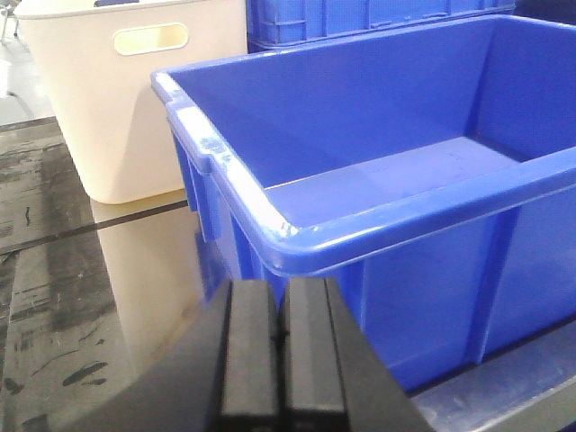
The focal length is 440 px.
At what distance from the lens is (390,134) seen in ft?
2.002

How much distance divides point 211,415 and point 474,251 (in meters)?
0.236

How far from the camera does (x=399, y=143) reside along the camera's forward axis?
62.3 cm

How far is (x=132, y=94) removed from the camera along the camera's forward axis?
1.647 feet

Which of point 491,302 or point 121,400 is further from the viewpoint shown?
point 491,302

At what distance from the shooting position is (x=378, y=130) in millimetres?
599

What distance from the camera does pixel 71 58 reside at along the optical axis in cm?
46.4

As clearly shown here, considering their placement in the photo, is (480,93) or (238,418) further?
(480,93)

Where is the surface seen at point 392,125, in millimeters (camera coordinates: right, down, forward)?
(158, -97, 604)

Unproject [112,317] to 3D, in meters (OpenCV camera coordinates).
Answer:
(-0.149, 0.110, 0.407)

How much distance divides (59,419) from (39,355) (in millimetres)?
72

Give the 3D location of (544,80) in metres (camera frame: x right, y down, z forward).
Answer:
(0.331, -0.144, 0.551)

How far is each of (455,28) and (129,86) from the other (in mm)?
414

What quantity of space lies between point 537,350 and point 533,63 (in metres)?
0.386

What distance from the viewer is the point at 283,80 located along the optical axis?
1.690ft

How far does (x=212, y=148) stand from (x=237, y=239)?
0.208ft

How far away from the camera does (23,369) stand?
362mm

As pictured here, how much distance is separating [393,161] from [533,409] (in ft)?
1.205

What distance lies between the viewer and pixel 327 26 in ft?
1.863

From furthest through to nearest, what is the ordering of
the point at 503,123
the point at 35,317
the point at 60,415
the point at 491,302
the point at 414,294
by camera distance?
1. the point at 503,123
2. the point at 35,317
3. the point at 60,415
4. the point at 491,302
5. the point at 414,294

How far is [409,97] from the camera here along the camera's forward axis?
59.5 centimetres

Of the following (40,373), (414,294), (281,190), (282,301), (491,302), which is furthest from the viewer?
(281,190)

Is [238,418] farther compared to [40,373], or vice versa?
[40,373]
